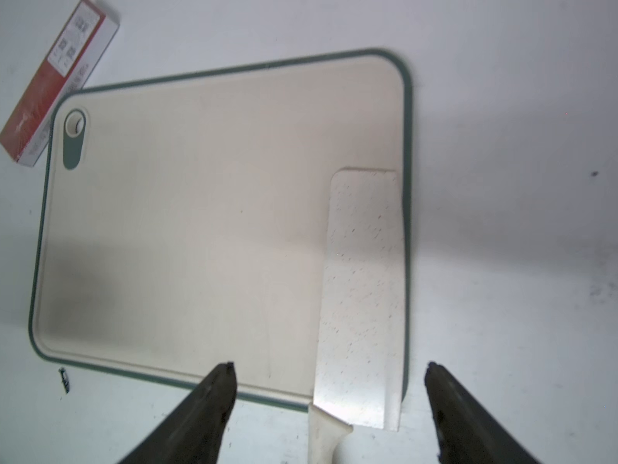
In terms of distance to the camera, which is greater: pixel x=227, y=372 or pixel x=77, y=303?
pixel x=77, y=303
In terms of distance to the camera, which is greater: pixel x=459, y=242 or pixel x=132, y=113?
pixel x=132, y=113
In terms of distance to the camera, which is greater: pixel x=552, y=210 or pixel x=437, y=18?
pixel x=437, y=18
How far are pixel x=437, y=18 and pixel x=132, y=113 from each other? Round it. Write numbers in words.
thirty-one centimetres
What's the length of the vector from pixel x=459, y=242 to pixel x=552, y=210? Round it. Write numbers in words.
six centimetres
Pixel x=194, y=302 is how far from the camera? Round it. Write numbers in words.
twenty-four centimetres
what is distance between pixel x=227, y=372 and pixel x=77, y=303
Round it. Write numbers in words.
twenty-eight centimetres
